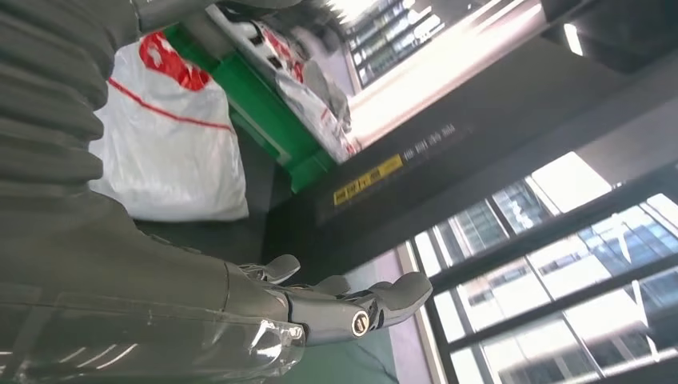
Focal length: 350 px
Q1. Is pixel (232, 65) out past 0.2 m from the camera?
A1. Yes.

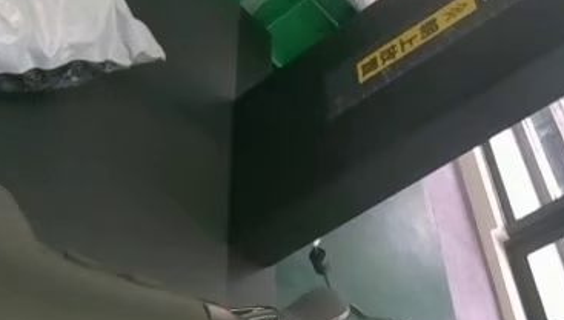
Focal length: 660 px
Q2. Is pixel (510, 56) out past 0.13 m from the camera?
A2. Yes.

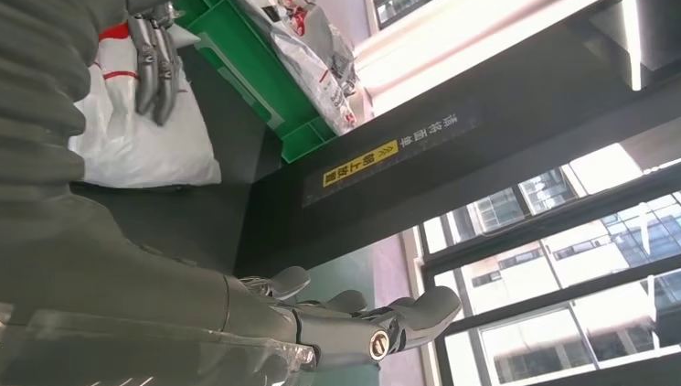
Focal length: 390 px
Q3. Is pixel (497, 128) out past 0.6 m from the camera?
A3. No.

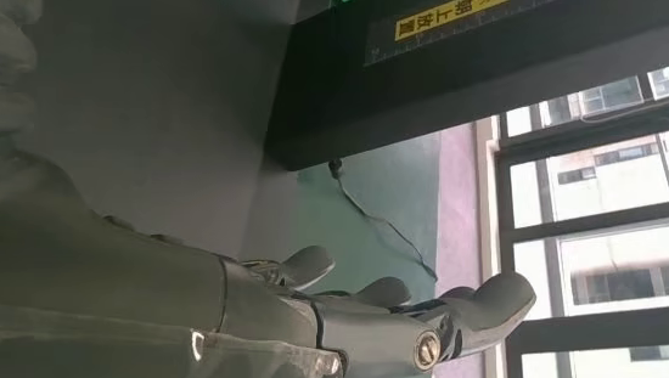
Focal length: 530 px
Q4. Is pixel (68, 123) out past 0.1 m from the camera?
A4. Yes.

